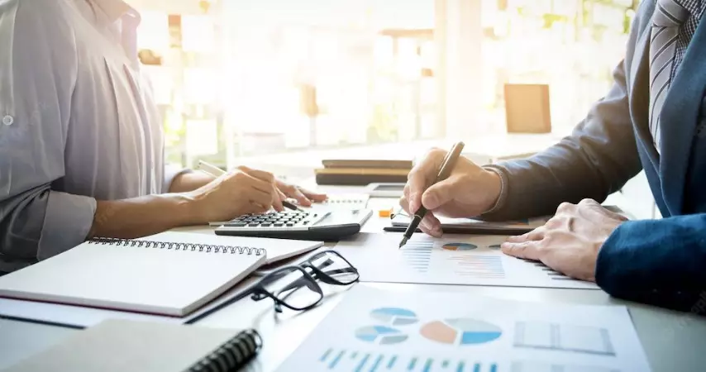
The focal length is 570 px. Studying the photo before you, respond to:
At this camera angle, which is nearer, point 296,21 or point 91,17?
point 91,17

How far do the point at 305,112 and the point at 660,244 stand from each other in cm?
169

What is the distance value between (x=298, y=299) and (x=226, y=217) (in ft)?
1.64

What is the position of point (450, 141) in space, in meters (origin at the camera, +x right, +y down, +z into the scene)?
(0.38, -0.17, 2.24)

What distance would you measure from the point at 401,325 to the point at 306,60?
1748 millimetres

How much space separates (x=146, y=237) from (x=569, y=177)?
734 millimetres

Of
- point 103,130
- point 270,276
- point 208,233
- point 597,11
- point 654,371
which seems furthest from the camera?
point 597,11

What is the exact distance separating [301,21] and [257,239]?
1479mm

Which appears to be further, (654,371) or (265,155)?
(265,155)

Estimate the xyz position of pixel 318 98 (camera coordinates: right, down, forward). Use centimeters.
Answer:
(-13, -33, 215)

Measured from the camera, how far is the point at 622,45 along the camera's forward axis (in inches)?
81.0

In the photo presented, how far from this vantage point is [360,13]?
2.15 metres

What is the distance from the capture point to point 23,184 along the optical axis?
98cm

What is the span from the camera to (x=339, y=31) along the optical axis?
2.14 metres

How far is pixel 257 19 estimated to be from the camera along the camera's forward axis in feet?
6.94

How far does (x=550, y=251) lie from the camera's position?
2.37ft

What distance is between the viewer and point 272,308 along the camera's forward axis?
0.58 metres

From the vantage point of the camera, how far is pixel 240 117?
216 centimetres

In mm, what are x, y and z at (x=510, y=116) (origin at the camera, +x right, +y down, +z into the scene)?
(585, -260, 2127)

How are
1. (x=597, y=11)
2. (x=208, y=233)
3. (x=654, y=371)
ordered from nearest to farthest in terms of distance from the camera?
(x=654, y=371)
(x=208, y=233)
(x=597, y=11)

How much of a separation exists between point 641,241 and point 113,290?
55cm

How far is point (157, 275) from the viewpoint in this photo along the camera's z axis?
0.63 metres

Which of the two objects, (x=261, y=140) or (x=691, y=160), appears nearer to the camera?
(x=691, y=160)
